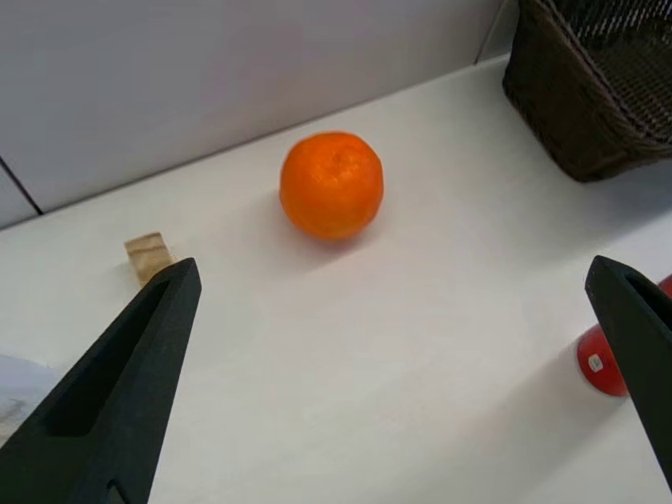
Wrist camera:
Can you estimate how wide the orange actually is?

Around 7.2 centimeters across.

